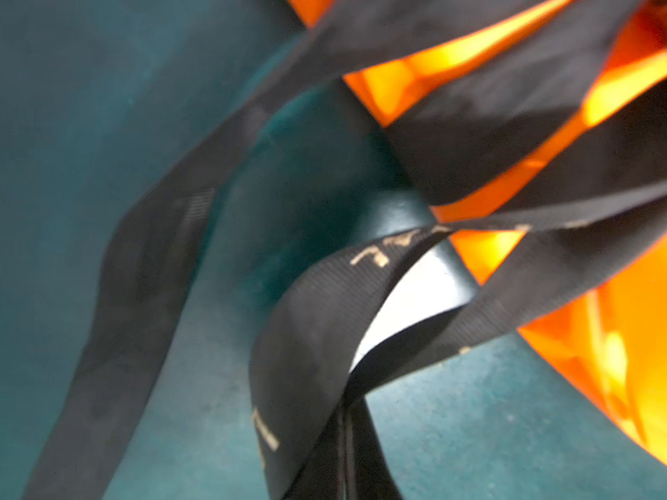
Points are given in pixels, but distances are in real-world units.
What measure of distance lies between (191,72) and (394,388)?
125 mm

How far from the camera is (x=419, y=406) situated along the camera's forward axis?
12.0 centimetres

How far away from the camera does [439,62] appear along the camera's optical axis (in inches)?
2.40

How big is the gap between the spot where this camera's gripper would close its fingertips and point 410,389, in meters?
0.037

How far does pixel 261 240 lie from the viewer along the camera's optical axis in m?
0.094

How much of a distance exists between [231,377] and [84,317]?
0.050 m

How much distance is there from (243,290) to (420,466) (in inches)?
4.36

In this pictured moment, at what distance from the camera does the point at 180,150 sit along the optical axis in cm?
8.4

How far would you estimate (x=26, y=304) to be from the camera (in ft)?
0.298

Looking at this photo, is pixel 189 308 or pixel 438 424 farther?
pixel 438 424

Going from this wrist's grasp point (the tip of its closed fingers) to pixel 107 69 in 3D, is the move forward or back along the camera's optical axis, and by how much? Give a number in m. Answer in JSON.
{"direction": "back", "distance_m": 0.018}

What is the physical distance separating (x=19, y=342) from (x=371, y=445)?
4.45 inches

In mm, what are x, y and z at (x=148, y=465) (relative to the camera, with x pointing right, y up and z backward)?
(-70, -77, -111)

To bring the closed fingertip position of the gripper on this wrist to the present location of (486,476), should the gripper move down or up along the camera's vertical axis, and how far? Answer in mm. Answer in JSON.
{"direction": "down", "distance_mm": 54}

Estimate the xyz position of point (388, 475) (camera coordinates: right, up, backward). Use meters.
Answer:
(0.012, -0.045, -0.061)

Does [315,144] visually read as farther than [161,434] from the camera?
No

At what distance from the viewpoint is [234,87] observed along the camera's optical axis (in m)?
0.081

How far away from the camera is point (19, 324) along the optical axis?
9.2 cm

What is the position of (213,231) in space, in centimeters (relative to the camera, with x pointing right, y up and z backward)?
(-3.9, 0.6, -9.2)

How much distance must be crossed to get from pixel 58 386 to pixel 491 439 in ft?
0.571

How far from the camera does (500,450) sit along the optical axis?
13.2 centimetres

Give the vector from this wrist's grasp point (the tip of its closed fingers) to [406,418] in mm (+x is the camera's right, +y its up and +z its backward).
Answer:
(28, -19, -25)

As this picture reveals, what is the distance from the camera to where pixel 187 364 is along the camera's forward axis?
0.336 ft

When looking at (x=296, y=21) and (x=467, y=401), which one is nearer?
(x=296, y=21)

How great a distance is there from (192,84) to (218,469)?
0.430ft
